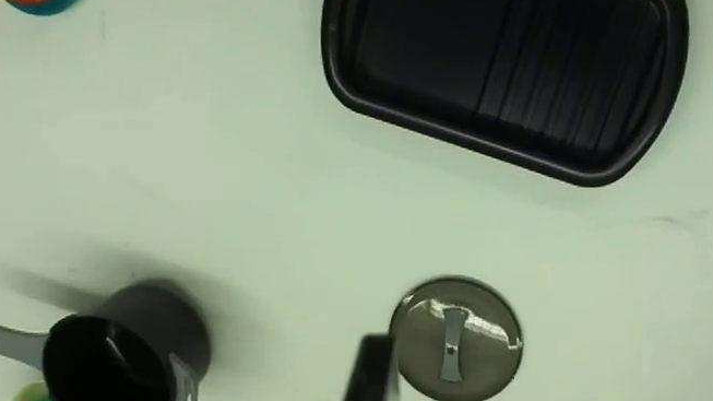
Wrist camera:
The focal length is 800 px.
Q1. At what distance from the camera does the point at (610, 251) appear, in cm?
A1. 59.8cm

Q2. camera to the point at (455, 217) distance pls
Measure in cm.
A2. 62.9cm

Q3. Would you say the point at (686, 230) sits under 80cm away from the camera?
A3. yep

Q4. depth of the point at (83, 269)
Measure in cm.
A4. 74.2cm

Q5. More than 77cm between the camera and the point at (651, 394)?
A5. nope

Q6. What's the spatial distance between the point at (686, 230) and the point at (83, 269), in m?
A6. 0.515m

